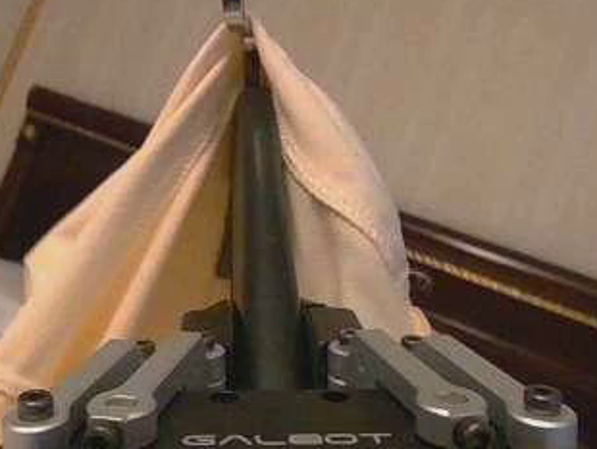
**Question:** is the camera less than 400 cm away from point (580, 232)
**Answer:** Yes

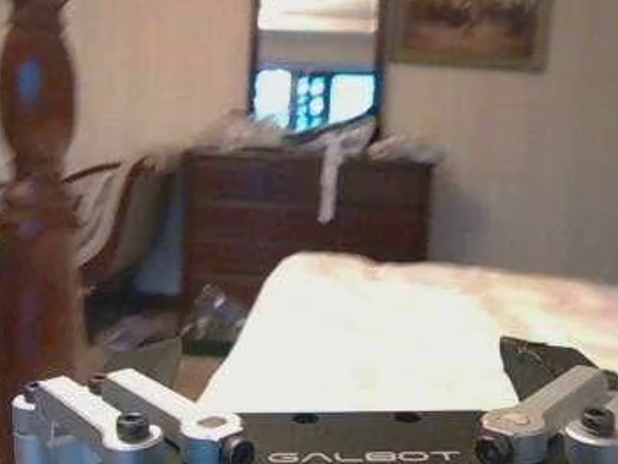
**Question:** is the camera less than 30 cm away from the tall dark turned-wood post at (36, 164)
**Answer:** No

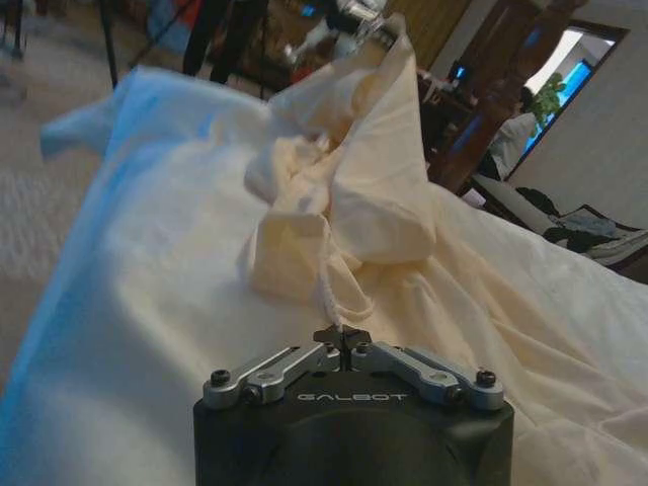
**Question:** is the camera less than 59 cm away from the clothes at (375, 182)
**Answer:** Yes

